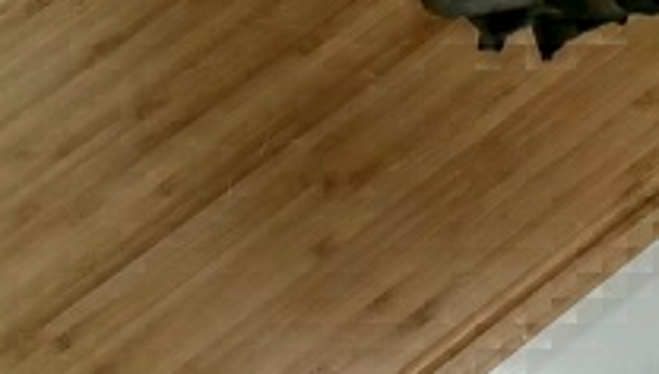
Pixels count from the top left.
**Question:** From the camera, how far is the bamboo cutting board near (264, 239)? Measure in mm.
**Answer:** About 438 mm from the camera.

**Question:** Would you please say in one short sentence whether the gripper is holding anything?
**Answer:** No held object can be seen in this view.

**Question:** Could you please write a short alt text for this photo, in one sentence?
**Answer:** A close view of a brown wood-grain surface with a dark, jagged-edged shape at the top and a pale area in the lower right corner.

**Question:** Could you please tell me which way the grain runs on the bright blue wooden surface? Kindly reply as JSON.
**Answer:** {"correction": "The wooden surface is brown, not bright blue.", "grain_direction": "diagonal, from lower left to upper right"}

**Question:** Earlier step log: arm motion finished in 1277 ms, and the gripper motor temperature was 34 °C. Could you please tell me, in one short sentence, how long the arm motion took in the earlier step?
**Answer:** The arm motion took 1277 ms.

